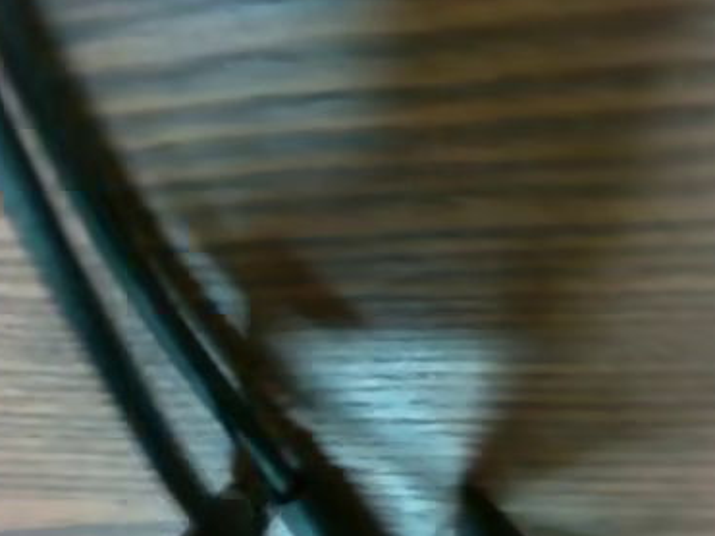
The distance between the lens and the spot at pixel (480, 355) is 7.6 cm.
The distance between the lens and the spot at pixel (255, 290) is 7.4 cm.
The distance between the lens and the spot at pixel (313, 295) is 7.4 cm.
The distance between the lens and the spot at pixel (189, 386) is 8.3 cm.
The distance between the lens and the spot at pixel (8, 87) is 6.3 cm.
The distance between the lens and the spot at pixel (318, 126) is 6.2 cm.
